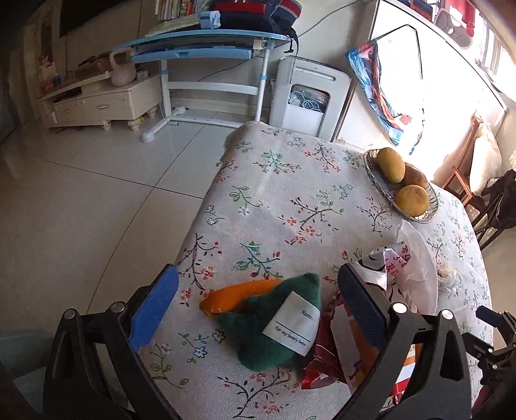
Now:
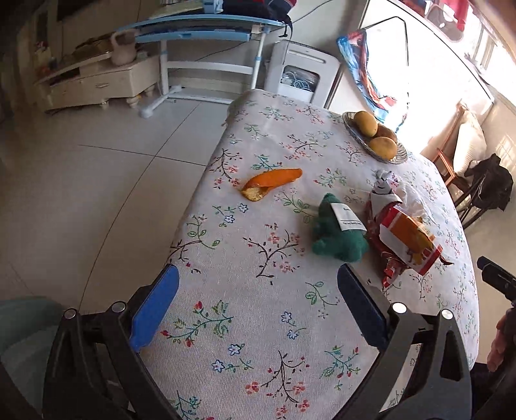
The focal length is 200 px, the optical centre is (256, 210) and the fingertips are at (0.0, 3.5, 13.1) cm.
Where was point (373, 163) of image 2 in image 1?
[400, 228]
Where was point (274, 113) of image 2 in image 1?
[275, 162]
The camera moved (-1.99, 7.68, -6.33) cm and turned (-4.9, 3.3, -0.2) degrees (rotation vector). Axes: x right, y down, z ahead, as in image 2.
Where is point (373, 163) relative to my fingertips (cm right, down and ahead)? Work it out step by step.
Same point in image 1: (400, 228)
Lens distortion: too large to triangulate
Depth ≈ 27.4 cm
Right of the camera ≈ 18.6 cm
Down from the camera ≈ -7.4 cm
From the fingertips = (right, down, depth) − fingertips = (18.6, -7.4, 27.4) − (0.0, 3.5, 13.1) = (18.6, -10.9, 14.3) cm
Is that point where the fingertips would close? no
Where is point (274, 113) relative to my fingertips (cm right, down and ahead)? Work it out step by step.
Same point in image 1: (275, 162)
Lens distortion: too large to triangulate
Depth ≈ 29.1 cm
Right of the camera ≈ 2.9 cm
Down from the camera ≈ -15.4 cm
From the fingertips = (right, down, depth) − fingertips = (2.9, -15.4, 29.1) − (0.0, 3.5, 13.1) = (2.9, -18.9, 16.0) cm
Is that point where the fingertips would close? no
